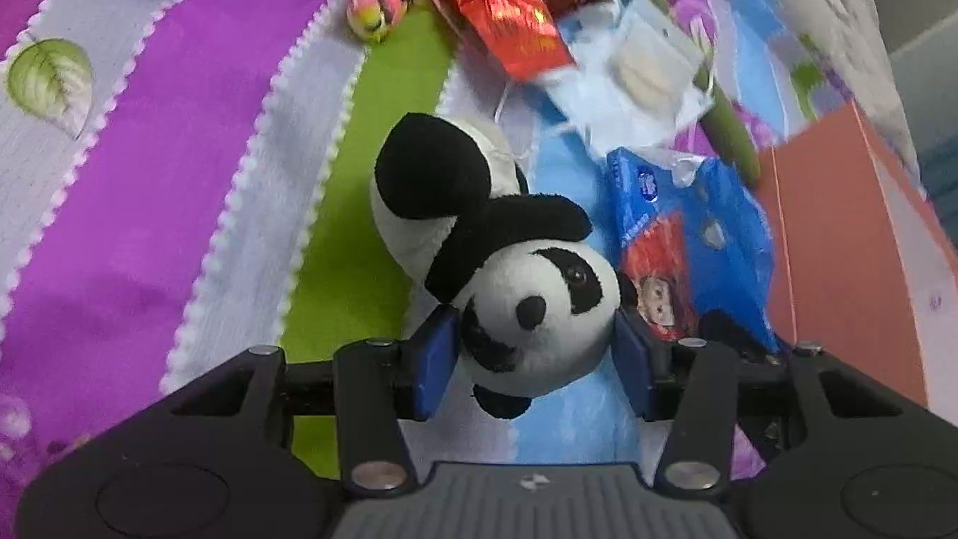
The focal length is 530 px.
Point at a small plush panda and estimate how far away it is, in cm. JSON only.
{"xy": [504, 252], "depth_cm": 14.9}
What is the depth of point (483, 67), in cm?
30.3
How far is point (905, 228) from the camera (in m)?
0.482
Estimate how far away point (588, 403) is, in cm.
24.1
